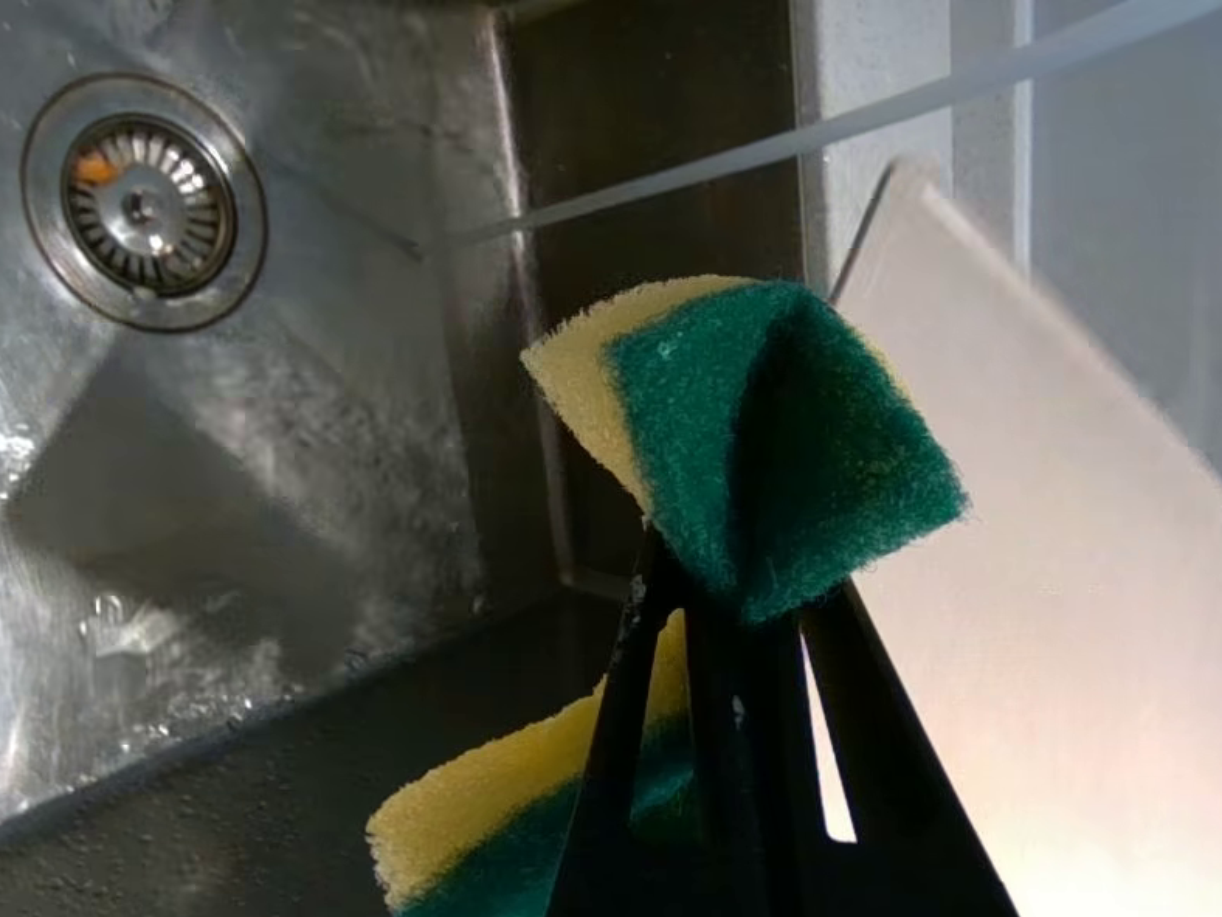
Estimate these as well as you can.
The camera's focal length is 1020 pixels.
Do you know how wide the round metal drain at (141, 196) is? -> About 0.111m.
